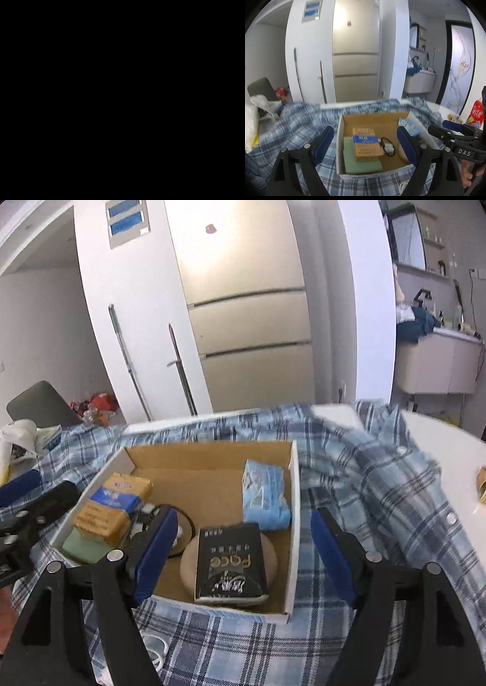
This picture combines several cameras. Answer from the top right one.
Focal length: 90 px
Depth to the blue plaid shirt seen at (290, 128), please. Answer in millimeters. 220 mm
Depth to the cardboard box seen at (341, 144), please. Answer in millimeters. 199 mm
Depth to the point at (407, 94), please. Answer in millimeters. 1928 mm
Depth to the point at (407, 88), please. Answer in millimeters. 1435 mm
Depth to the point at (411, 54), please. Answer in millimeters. 1536 mm
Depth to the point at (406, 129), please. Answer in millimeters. 253 mm
